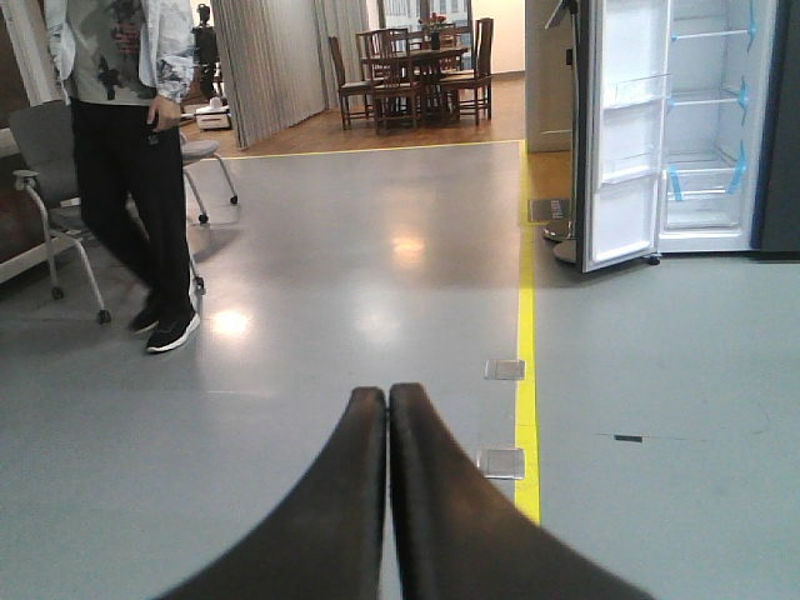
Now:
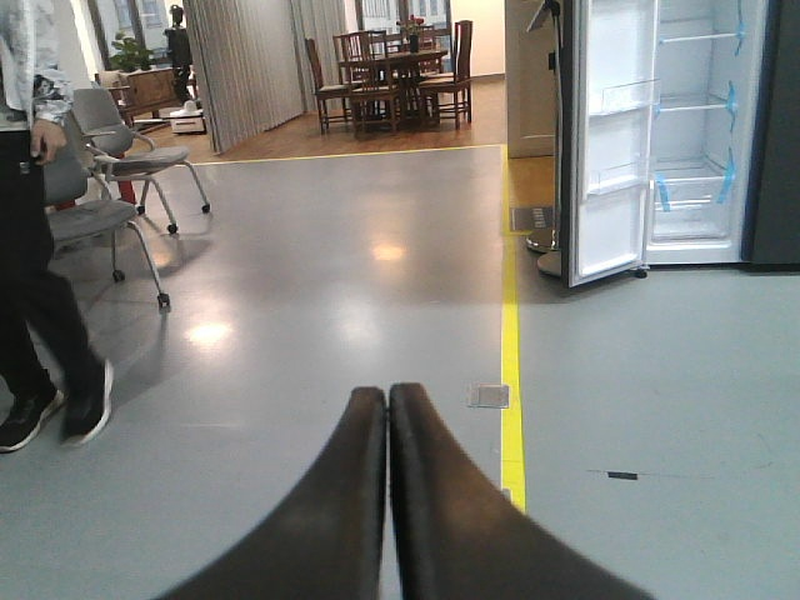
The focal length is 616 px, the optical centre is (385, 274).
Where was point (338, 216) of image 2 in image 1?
[360, 208]
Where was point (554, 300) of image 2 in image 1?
[569, 285]
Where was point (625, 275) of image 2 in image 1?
[638, 262]
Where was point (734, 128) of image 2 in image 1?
[745, 121]
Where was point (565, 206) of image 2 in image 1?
[580, 196]
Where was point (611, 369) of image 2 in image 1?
[621, 346]
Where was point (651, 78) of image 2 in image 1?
[664, 72]
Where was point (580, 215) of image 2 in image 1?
[594, 204]
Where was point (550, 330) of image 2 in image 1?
[564, 312]
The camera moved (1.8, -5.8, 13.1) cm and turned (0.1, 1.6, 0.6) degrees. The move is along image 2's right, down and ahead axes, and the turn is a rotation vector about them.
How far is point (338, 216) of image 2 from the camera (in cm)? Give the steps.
Match in image 1: (360, 208)
Lens distortion: small
Corrected for the turn = (360, 208) rotated by (-0.1, -1.6, -0.6) degrees = (342, 209)
Parallax in y = 209 - 216 = -7 px, too small to triangulate
Estimated depth ≈ 378.0 cm
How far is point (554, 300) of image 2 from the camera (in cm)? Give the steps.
Match in image 1: (569, 285)
Lens distortion: small
Corrected for the turn = (569, 285) rotated by (-0.1, -1.6, -0.6) degrees = (551, 284)
Parallax in y = 284 - 300 = -16 px
Pixels from centre = 284 - 274 = 10 px
Depth = (focal length · move down - pixels from centre · move ahead) / parallax = (616 · (-5.8) - 10 · 13.1) / (-16) = (-3572.8 - 131) / (-16) = -3703.8 / (-16) = 231.5 cm
